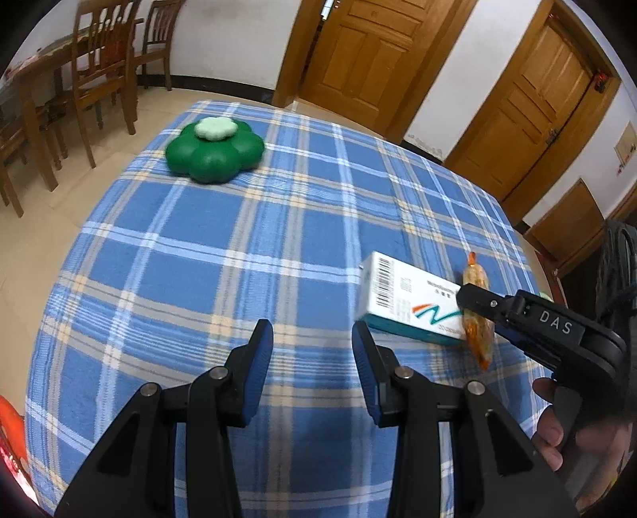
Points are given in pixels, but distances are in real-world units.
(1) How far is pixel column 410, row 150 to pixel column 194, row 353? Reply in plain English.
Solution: Straight-line distance, pixel column 410, row 150 to pixel column 194, row 353: 72.5 inches.
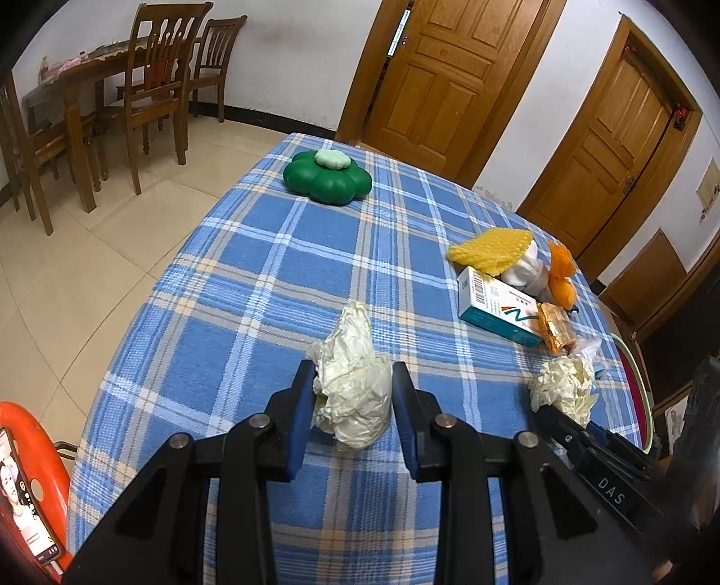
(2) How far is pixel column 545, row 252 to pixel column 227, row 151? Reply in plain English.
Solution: Straight-line distance, pixel column 545, row 252 to pixel column 227, row 151: 67.2 inches.
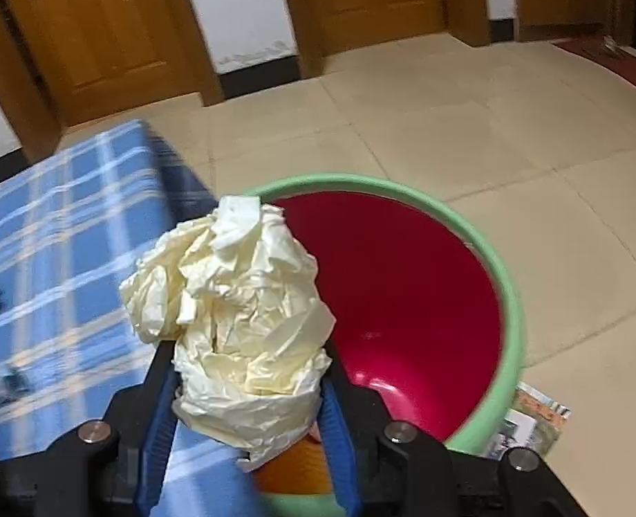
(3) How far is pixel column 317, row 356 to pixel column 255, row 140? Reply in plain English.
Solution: Straight-line distance, pixel column 317, row 356 to pixel column 255, row 140: 55.9 inches.
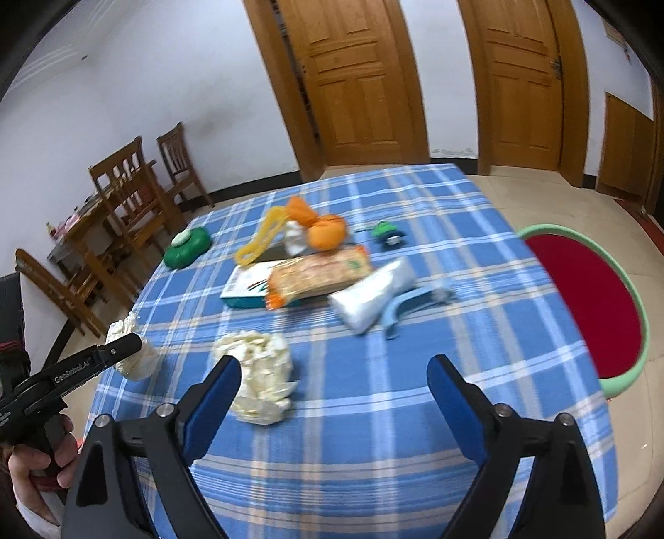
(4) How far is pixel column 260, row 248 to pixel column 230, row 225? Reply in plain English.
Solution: Straight-line distance, pixel column 260, row 248 to pixel column 230, row 225: 7.7 inches.
